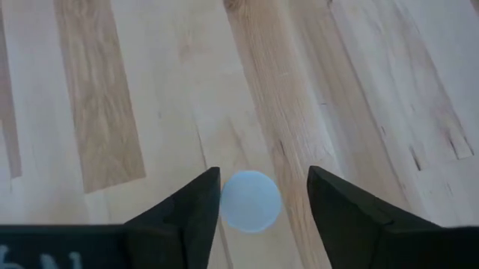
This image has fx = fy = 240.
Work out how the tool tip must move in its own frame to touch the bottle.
0.007 m left, 0.009 m down and 0.006 m back.
